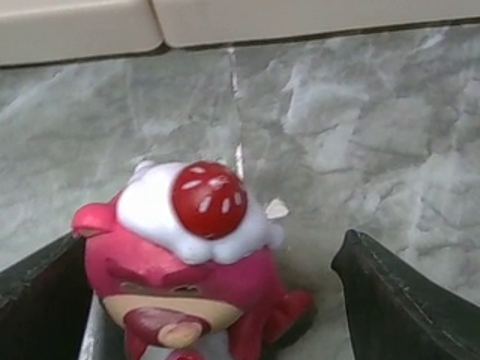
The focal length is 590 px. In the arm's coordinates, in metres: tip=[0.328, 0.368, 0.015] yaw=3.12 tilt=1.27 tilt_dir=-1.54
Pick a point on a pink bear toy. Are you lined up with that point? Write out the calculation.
Pink bear toy: pixel (180, 261)
Going straight down, the gripper lands at: (214, 248)
Offset right in the image: about 0.003 m
Offset up in the image: about -0.014 m
Image right, in the arm's axes = (cos(yaw), sin(yaw)) = (cos(3.12), sin(3.12)) = (-1.000, 0.022)
Image up, in the arm's axes = (-sin(yaw), cos(yaw)) = (-0.022, -1.000)
Move = offset right * image right + offset up * image up = 0.003 * (-1.000, 0.022) + (-0.014) * (-0.022, -1.000) = (-0.003, 0.014) m
New position = tip + move = (0.328, 0.368) + (-0.003, 0.014) = (0.325, 0.382) m
Distance to move = sqrt((-0.003)^2 + 0.014^2) = 0.014 m
Lined up (within 0.02 m)? 0.014 < 0.02, so yes
